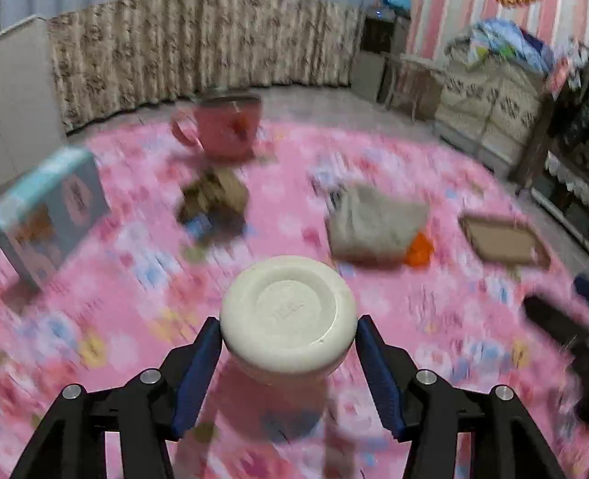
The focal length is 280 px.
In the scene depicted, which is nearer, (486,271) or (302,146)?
(486,271)

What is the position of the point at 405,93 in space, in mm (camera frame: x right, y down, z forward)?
(1060, -1392, 2289)

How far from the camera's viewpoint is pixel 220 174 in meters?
0.22

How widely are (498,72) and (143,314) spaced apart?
226.7cm

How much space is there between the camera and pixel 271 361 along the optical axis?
9.7 cm

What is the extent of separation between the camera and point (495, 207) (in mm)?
325

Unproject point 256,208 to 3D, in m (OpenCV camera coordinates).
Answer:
(-0.034, -0.028, 0.258)

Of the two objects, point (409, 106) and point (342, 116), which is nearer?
point (342, 116)

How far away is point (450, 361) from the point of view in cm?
15.7

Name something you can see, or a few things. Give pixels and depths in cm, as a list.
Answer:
- white round container (287,312): 11.1 cm

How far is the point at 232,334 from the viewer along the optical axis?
104mm

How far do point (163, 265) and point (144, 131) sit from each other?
295 millimetres

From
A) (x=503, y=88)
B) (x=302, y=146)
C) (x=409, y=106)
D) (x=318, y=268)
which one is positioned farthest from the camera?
(x=409, y=106)

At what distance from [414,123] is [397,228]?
239.5 centimetres

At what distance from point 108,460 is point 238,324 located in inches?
4.46

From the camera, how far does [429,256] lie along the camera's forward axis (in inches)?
9.25

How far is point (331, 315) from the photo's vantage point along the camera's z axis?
0.357 ft

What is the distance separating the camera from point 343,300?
0.373ft
